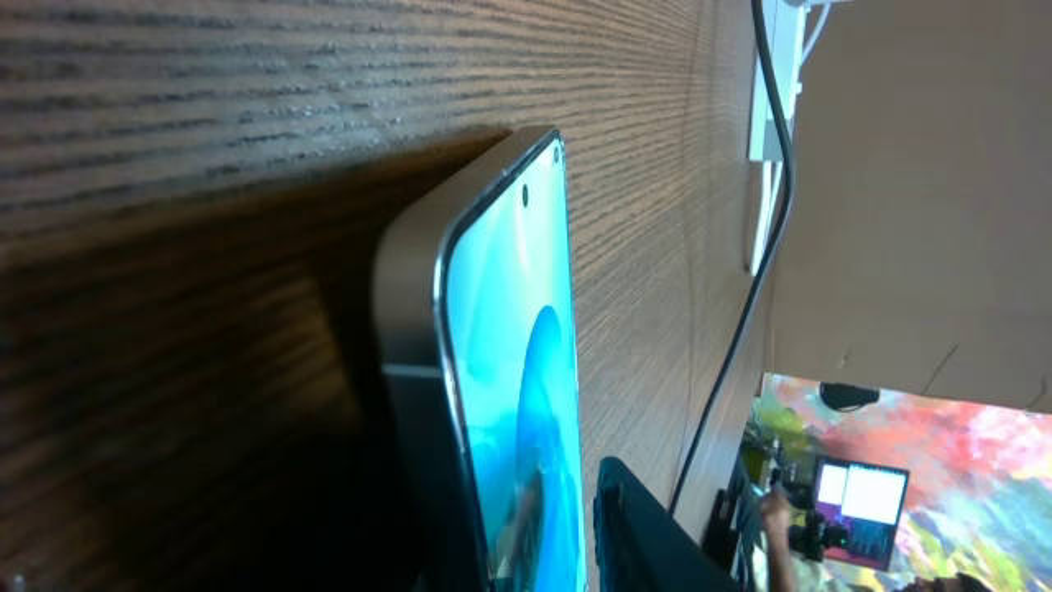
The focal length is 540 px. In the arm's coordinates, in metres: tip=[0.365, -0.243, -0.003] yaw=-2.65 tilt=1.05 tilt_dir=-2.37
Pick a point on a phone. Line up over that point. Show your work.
Phone: at (472, 290)
Where the gripper would land: (522, 485)
Gap right in the picture ≈ -0.028 m
Gap up in the picture ≈ 0.042 m
Picture right, in the arm's axes = (cos(yaw), sin(yaw)) = (cos(-2.65), sin(-2.65)) = (-0.882, -0.472)
Picture up, in the arm's axes = (-sin(yaw), cos(yaw)) = (0.472, -0.882)
Move = gap right × picture right + gap up × picture up = -0.028 × (-0.882, -0.472) + 0.042 × (0.472, -0.882) = (0.045, -0.024) m
Target = tip + move = (0.365, -0.243) + (0.045, -0.024) = (0.410, -0.267) m
Distance to move = √(0.045² + (-0.024)²) = 0.051 m
Already lined up (within 0.02 m)? 0.051 ≥ 0.02, so no
